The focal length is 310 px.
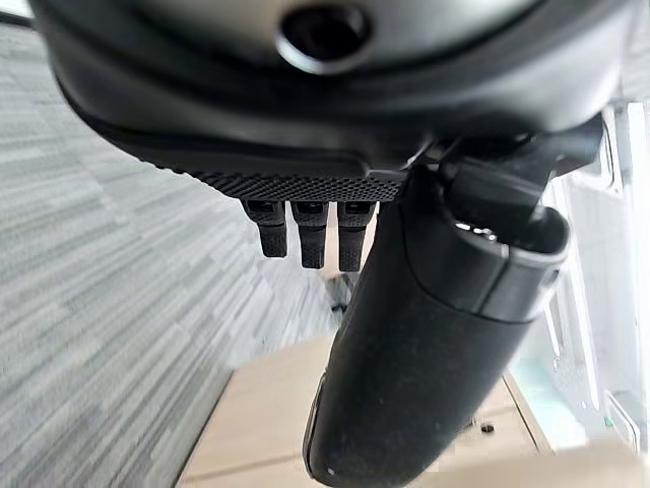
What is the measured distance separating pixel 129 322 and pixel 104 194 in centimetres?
38.5

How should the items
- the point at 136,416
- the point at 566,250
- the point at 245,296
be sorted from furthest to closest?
the point at 245,296 → the point at 136,416 → the point at 566,250

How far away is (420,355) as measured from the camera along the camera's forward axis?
62 mm

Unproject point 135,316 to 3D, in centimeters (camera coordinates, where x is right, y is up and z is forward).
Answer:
(-55.4, -16.6, 83.4)

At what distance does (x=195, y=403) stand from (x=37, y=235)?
577 millimetres

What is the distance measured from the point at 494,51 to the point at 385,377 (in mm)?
59

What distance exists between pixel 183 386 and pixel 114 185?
24.93 inches

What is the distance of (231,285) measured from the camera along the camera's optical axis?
4.078 feet

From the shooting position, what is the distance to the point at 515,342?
0.059 meters

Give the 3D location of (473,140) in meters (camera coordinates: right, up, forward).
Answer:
(0.023, 0.019, 0.053)

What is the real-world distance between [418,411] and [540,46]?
6.7 centimetres

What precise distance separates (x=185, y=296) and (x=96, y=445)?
1.494 ft

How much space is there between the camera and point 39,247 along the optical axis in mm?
695

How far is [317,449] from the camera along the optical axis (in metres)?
0.087

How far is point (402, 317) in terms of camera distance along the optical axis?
61mm

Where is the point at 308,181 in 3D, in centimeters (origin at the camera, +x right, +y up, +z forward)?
(-0.9, 1.9, 8.1)

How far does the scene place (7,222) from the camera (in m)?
0.657

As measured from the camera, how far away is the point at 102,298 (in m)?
0.774

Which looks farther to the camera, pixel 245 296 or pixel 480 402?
pixel 245 296

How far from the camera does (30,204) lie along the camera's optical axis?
0.715m

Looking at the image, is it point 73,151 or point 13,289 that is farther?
point 73,151

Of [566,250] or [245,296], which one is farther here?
[245,296]

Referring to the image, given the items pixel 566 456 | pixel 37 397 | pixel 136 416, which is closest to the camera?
pixel 566 456
